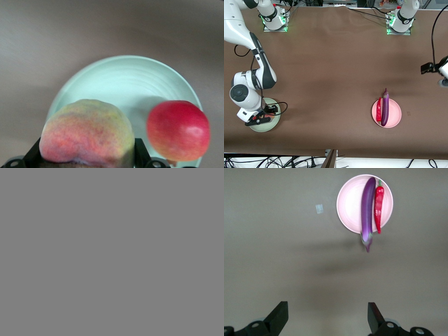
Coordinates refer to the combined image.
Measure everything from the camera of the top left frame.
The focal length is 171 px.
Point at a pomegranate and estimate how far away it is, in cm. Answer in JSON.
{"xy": [178, 129], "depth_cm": 20.4}
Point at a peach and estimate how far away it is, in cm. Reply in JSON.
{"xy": [88, 140], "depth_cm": 11.9}
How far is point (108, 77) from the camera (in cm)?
25.1
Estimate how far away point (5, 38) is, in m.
0.240
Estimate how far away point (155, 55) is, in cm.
26.6
